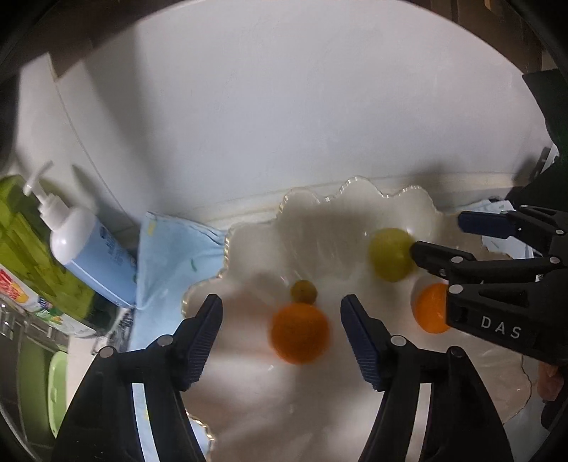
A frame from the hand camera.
(1) Give me the direct distance from the spot at pixel (295, 161) to the spot at pixel (119, 231). Use inches.
Solution: Estimated: 8.5in.
(2) Is the spot at pixel (210, 387) further back in the scene than the spot at pixel (295, 161)?
Solution: No.
(3) The spot at pixel (390, 339) vs the spot at pixel (129, 292), which is nearer the lens?
Solution: The spot at pixel (390, 339) sits closer.
(4) Where along the depth axis is the spot at pixel (225, 157), counting from the camera? Use inches.
Solution: Roughly 6.8in.
(5) Estimate the true distance between the spot at pixel (129, 292) and the spot at pixel (390, 339). Use inches.
Solution: It comes to 9.5in.
(6) between the spot at pixel (271, 124) and the spot at pixel (119, 231) which is further from camera
Solution: The spot at pixel (119, 231), I'd say.
(7) If you stretched a string from the spot at pixel (225, 157) straight to the spot at pixel (210, 387), how long would it be? Use inches.
Solution: It comes to 7.0in.
